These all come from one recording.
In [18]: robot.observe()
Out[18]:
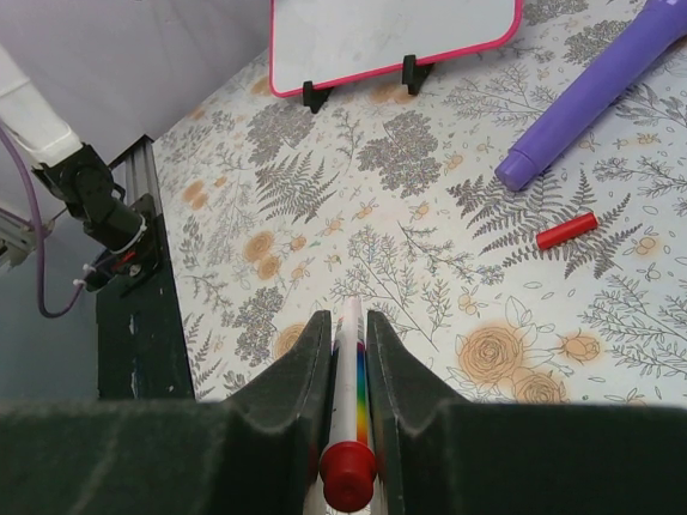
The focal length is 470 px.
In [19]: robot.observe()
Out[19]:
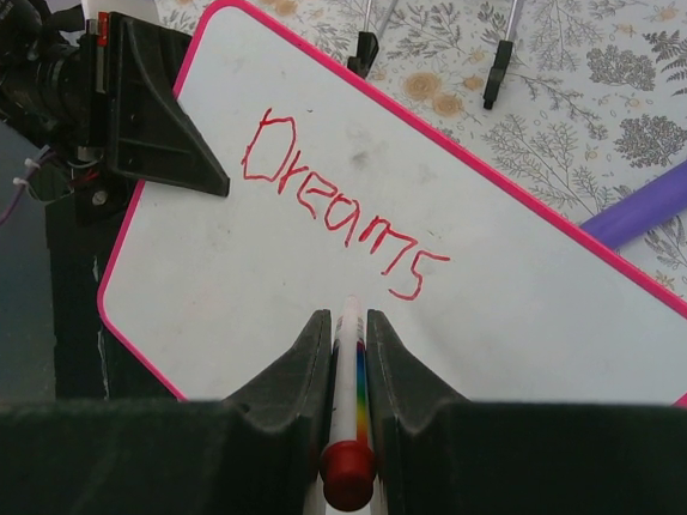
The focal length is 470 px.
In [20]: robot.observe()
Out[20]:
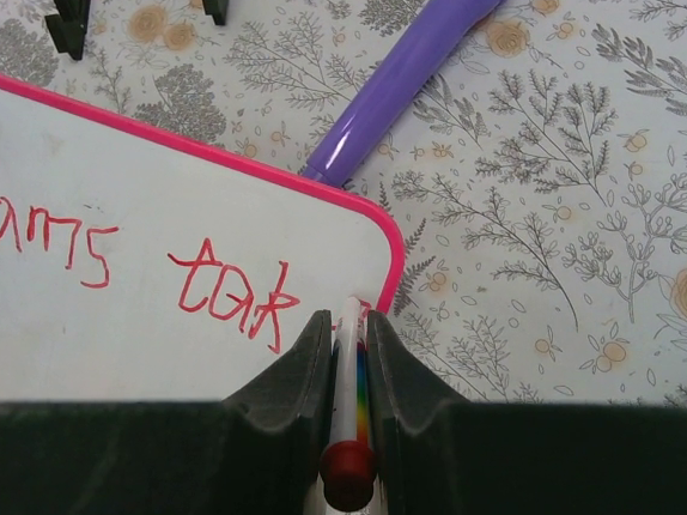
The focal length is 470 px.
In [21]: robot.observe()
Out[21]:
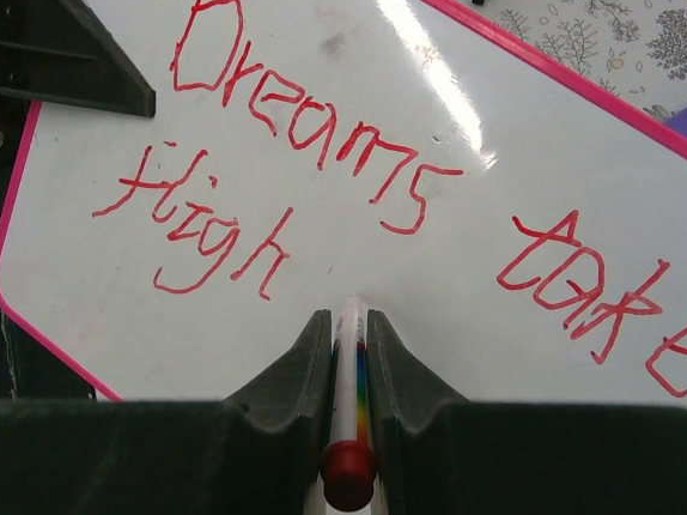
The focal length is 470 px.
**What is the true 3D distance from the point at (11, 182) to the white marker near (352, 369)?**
9.6 inches

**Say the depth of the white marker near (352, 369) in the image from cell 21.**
4.4 inches

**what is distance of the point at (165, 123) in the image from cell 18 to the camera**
35.0 inches

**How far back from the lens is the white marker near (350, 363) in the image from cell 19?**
4.6 inches

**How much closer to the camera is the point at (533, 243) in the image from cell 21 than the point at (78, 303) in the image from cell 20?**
2.5 inches

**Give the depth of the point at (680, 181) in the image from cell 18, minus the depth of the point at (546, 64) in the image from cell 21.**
5.5 inches

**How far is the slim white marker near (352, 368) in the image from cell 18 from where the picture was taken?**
4.5 inches

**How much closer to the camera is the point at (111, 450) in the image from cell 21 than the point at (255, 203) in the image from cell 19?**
10.8 inches

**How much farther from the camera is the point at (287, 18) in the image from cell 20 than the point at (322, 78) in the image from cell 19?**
5.0 inches

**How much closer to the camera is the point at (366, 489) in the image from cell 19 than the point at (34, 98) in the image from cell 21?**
5.8 inches

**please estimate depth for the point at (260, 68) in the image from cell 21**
7.9 inches

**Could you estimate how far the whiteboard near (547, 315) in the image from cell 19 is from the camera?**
9.4 inches

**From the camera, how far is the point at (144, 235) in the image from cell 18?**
25.7 inches

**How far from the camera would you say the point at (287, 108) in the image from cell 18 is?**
26.2 inches

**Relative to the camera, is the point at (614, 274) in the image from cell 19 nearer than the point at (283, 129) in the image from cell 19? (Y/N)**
Y

